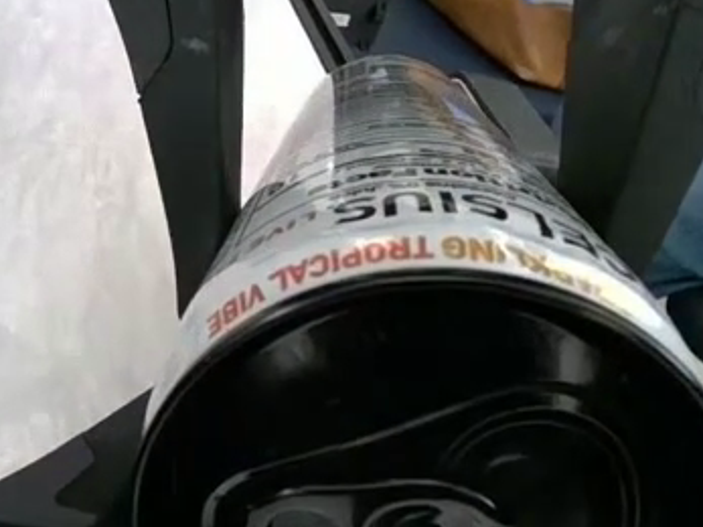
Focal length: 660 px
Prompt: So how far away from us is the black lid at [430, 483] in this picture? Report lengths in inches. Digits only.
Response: 3

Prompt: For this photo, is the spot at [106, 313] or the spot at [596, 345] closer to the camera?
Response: spot at [596, 345]

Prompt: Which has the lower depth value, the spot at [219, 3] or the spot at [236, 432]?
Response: spot at [236, 432]

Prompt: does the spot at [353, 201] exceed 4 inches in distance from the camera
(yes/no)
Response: no

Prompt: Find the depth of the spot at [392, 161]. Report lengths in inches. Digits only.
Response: 3

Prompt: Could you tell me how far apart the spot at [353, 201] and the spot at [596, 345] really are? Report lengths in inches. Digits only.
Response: 1

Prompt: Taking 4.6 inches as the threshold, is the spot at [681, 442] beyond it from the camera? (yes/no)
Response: no

